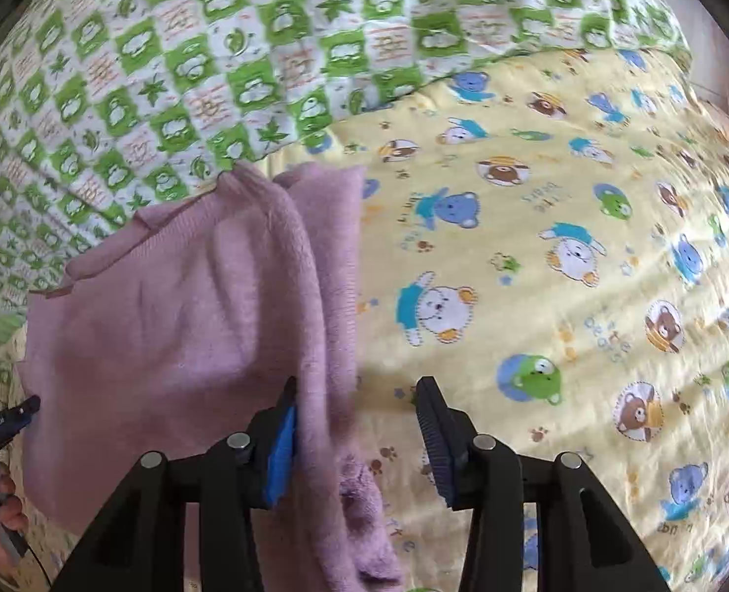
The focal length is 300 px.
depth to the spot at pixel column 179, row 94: 17 centimetres
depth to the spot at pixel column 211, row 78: 17 centimetres
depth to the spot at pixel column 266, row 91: 19 centimetres
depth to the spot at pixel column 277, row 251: 14 centimetres
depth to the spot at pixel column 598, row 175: 13 centimetres
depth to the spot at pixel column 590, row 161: 14 centimetres
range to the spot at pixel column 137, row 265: 17 centimetres
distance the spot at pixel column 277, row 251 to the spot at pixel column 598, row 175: 19 centimetres
